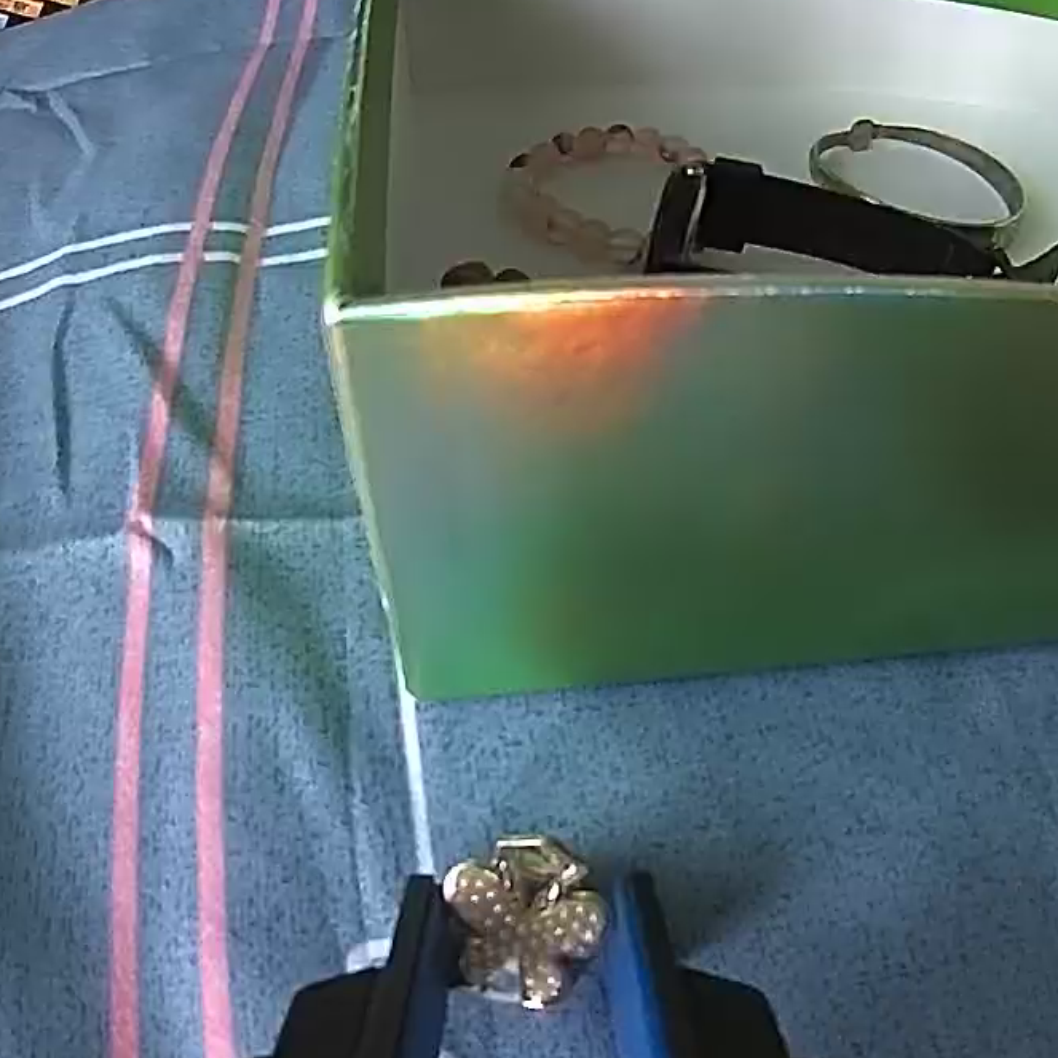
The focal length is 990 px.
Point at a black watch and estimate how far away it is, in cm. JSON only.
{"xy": [811, 225], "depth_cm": 18.9}
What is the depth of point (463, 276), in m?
0.181
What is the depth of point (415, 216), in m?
0.213
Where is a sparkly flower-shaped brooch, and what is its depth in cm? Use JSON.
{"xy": [524, 927], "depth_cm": 12.5}
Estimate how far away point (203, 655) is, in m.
0.154
